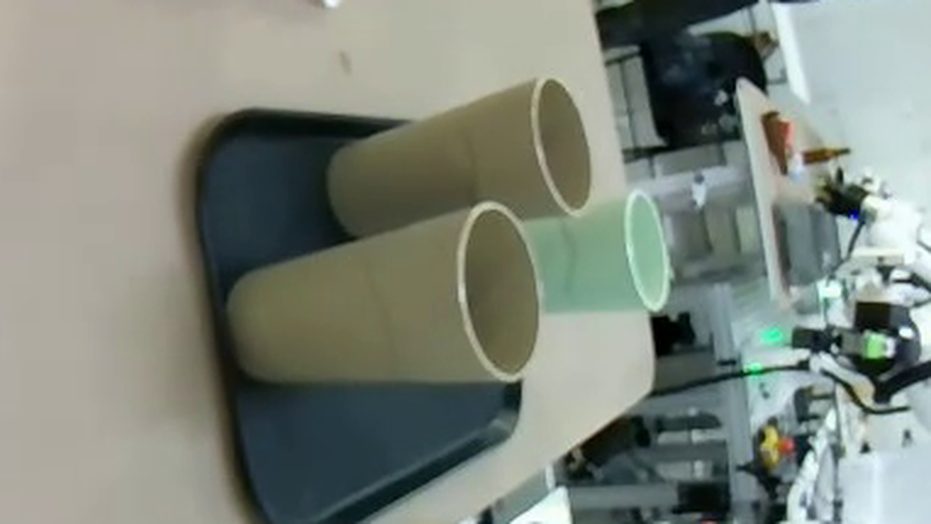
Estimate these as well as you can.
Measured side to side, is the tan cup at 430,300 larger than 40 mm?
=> Yes
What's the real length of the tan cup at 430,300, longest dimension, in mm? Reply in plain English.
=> Around 167 mm, longest side.
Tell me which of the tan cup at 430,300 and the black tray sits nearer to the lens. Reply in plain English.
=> Should be the tan cup.
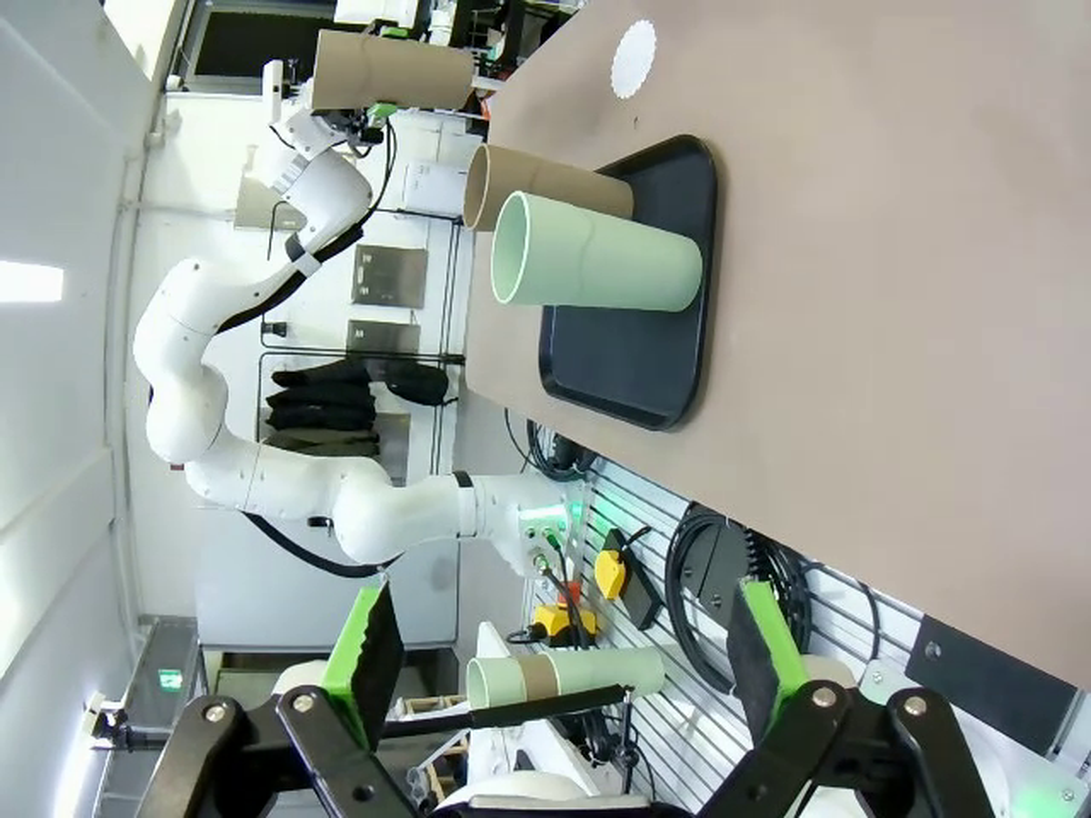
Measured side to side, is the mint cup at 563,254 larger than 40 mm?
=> Yes
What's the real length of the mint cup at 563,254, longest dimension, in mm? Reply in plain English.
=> Around 173 mm, longest side.
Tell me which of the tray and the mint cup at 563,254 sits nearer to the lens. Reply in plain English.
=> Should be the mint cup.
